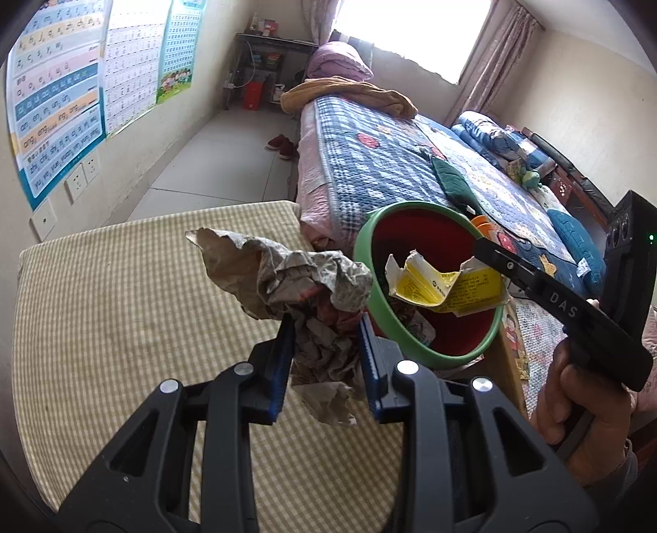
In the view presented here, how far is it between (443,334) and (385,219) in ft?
0.784

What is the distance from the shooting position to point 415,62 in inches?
75.10

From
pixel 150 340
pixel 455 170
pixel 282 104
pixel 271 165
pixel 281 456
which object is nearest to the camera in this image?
pixel 281 456

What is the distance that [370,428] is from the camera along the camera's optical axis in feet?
0.810

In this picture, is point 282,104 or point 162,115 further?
point 282,104

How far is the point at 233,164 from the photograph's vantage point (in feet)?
4.248

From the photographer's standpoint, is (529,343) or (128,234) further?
(529,343)

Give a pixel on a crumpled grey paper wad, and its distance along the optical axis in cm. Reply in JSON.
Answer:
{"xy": [304, 295], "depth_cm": 9.3}

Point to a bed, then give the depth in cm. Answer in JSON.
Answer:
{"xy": [390, 164], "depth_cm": 65.5}

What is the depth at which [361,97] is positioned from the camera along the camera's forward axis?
3.795 ft

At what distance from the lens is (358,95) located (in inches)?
45.52

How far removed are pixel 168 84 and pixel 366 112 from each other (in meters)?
0.990

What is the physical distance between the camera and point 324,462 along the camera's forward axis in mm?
208

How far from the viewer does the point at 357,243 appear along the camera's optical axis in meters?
0.302

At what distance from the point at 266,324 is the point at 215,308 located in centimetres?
6.8

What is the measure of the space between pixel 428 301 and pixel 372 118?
106.3cm

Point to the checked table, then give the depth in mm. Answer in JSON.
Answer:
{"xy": [123, 311], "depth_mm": 239}

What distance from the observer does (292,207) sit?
1.565 ft

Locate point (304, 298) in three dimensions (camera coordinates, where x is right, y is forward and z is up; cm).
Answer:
(-0.8, 9.3, -1.5)

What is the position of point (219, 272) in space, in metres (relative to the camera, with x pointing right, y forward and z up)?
(-0.044, 0.098, -0.006)
